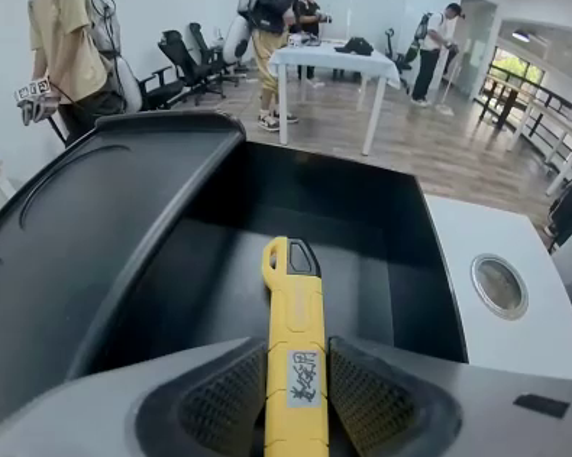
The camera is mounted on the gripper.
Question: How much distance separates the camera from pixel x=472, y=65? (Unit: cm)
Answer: 354.5

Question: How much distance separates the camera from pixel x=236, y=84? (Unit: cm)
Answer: 328.6

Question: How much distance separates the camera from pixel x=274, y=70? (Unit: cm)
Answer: 133.8

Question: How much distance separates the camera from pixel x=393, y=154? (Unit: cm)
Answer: 174.0

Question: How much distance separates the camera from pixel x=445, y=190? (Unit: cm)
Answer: 141.8

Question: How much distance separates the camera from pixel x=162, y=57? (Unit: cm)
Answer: 231.3

